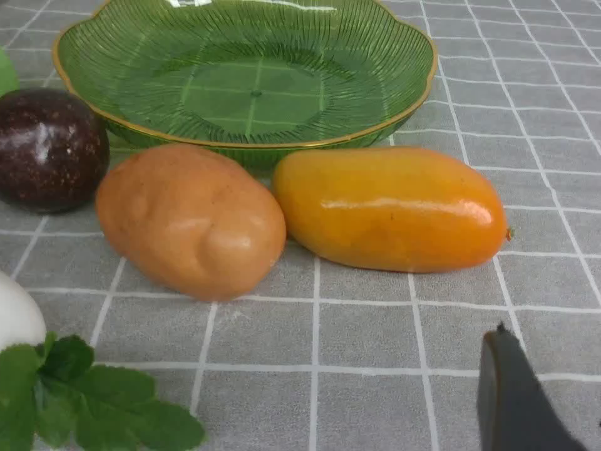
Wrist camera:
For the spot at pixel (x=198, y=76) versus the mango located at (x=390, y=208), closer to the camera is the mango located at (x=390, y=208).
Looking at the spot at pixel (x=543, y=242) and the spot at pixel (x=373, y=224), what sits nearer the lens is the spot at pixel (x=373, y=224).
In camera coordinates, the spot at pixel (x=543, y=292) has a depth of 0.283 metres.
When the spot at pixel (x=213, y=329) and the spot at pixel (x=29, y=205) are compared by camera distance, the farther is the spot at pixel (x=29, y=205).
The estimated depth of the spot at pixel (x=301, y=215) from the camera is 0.274 metres.
